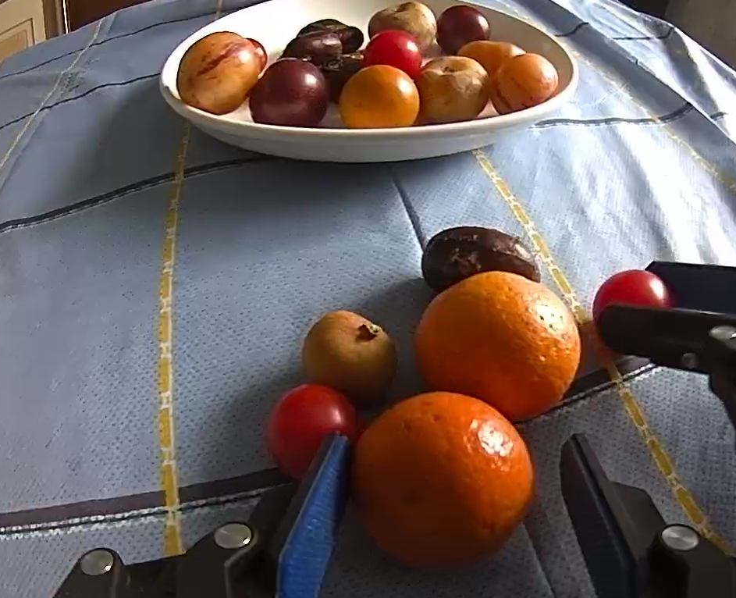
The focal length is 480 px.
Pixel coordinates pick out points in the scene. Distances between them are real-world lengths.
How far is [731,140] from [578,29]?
21.0 centimetres

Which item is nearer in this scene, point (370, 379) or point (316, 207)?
point (370, 379)

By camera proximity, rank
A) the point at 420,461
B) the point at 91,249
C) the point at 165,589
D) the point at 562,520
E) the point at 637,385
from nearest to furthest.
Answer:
1. the point at 165,589
2. the point at 420,461
3. the point at 562,520
4. the point at 637,385
5. the point at 91,249

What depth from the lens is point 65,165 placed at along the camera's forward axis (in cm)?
25.3

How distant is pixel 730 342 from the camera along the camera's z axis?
99mm

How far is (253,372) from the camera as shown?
16.0 cm

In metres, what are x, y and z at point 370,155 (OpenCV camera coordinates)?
(0.000, -0.062, 0.204)

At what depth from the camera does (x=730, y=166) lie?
9.38 inches

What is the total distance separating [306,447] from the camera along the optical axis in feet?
0.40

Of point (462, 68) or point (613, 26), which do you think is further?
point (613, 26)

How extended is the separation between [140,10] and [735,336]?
2.115 feet

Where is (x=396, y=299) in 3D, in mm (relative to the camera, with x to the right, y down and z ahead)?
(10, 0, 178)

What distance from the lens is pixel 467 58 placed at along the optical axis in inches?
9.23

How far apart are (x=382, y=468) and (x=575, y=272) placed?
0.423 ft

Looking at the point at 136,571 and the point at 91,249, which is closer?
the point at 136,571

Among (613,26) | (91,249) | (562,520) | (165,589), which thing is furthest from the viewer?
(613,26)

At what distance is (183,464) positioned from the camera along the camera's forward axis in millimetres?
139

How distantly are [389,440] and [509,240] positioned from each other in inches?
3.28

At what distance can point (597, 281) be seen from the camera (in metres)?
0.18

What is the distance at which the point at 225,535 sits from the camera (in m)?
0.08

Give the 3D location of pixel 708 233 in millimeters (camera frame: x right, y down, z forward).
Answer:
(178, -39, 207)

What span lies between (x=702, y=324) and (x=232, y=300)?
162 mm

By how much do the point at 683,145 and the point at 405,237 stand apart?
0.22 meters
